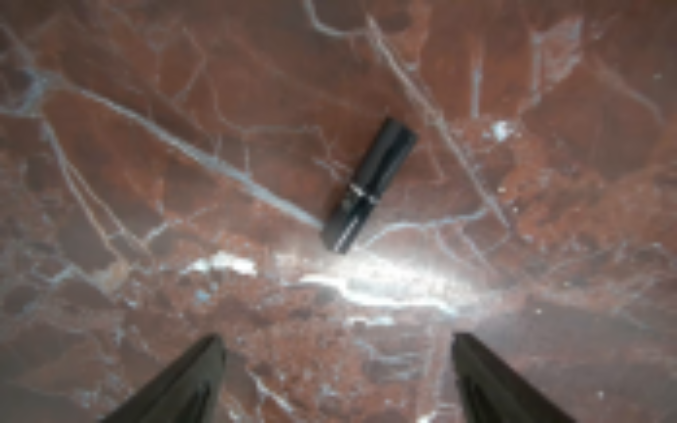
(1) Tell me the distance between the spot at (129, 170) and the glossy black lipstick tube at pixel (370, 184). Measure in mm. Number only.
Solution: 149
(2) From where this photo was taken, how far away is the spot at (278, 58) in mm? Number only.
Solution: 126
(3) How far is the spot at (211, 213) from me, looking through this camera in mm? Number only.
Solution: 154
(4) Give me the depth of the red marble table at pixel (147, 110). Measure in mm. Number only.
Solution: 137
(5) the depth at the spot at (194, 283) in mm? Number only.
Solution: 170
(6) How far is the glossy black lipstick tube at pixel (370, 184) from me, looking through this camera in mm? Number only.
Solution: 126
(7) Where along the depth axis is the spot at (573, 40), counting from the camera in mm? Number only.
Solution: 119
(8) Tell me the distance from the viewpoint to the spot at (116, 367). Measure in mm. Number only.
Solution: 198
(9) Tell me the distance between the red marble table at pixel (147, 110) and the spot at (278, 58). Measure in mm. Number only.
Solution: 82
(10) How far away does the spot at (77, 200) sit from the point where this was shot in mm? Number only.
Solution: 154
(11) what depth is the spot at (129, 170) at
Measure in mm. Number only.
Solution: 147
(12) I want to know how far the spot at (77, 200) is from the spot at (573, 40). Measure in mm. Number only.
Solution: 300
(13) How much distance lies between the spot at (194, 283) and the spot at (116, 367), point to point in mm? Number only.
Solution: 114
